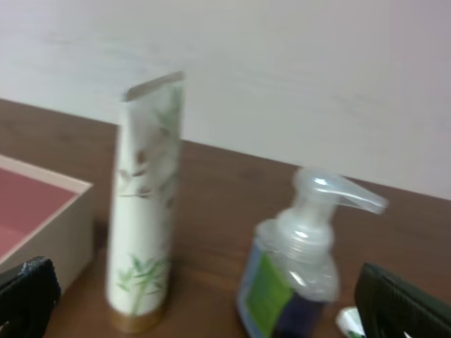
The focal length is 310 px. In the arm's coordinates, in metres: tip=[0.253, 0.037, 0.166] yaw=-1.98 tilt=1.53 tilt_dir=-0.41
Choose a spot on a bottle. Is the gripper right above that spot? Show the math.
Bottle: at (288, 288)
Where the gripper would land: below the image
Gap right in the image ≈ 0.071 m
Gap up in the image ≈ 0.088 m
Image right, in the arm's axes = (cos(yaw), sin(yaw)) = (cos(-1.98), sin(-1.98)) = (-0.398, -0.917)
Image up, in the arm's axes = (-sin(yaw), cos(yaw)) = (0.917, -0.398)
Move = gap right × image right + gap up × image up = 0.071 × (-0.398, -0.917) + 0.088 × (0.917, -0.398) = (0.052, -0.100) m
Goal = tip + move = (0.253, 0.037) + (0.052, -0.100) = (0.305, -0.063) m
Length of the move = √(0.052² + (-0.100)²) = 0.113 m
Lined up (within 0.02 m)? 0.113 ≥ 0.02, so no
